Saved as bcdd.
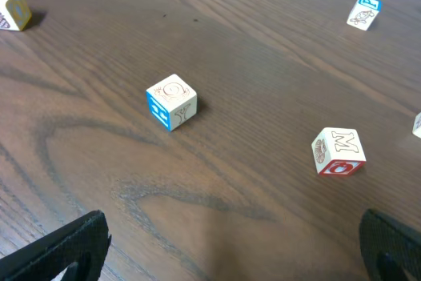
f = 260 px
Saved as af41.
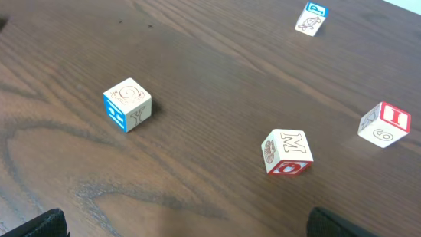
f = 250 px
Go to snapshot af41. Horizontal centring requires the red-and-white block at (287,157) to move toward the left.
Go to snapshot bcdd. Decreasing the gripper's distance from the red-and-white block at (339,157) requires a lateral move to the right.
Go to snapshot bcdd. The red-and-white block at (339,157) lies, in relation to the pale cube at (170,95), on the right side of it in the image.
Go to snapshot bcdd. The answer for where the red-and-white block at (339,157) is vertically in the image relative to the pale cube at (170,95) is down.
